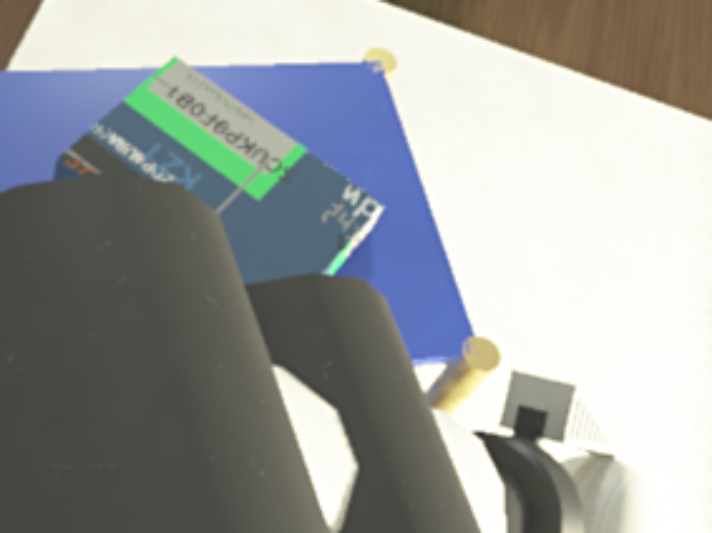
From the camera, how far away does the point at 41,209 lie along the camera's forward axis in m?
0.280

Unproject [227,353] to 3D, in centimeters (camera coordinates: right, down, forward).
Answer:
(-3.0, 2.0, 28.4)

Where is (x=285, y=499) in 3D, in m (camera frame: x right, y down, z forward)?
(-0.016, 0.052, 0.271)

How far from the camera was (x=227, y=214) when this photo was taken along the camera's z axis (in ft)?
1.834

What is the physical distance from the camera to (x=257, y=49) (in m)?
1.134

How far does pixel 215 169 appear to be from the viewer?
570mm

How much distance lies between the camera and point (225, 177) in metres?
0.570

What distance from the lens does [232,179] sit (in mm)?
570

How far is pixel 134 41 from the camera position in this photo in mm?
1095

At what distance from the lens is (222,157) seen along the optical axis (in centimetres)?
57.5

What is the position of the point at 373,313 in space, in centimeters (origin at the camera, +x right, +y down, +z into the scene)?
(0.5, 1.4, 38.5)

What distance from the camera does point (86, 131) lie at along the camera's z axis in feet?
1.923
